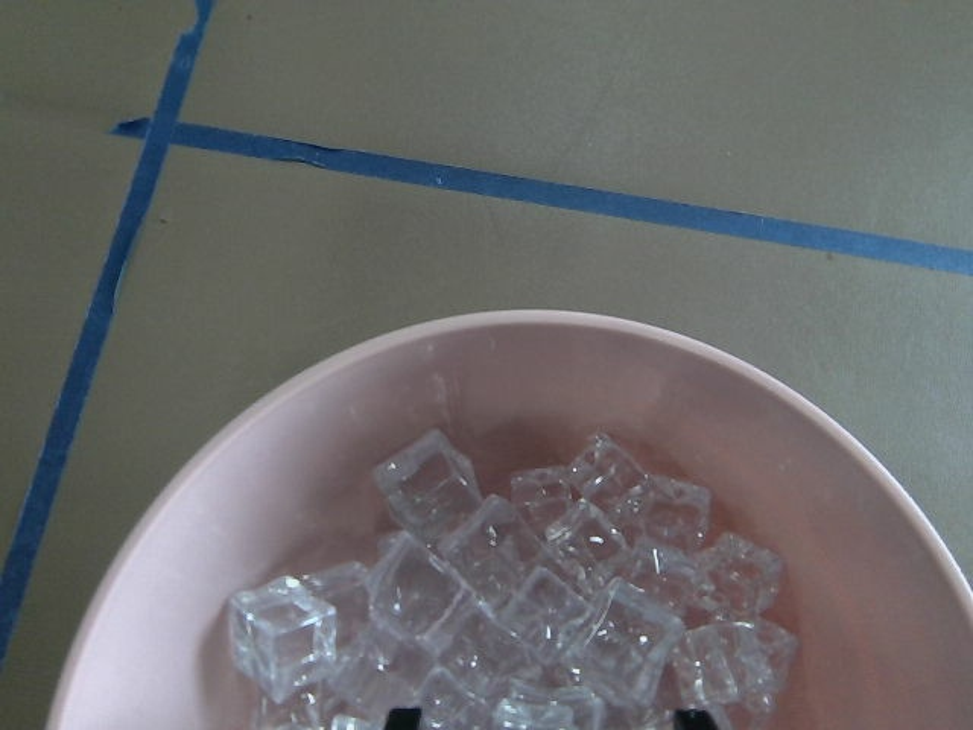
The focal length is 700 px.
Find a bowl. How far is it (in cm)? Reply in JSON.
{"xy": [278, 498], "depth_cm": 18.6}
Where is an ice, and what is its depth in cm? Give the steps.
Location: (427, 482)
Edge pixels: (403, 448), (457, 526)
Size in the image = sqrt((457 - 403)^2 + (526 - 448)^2) = 95 px
Physical size: about 2.8 cm
Depth = focal length * physical size / size in the image = 700 * 2.8 / 95 = 20.6 cm
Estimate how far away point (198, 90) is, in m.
0.285
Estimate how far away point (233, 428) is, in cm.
15.9
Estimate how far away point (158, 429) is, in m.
0.254
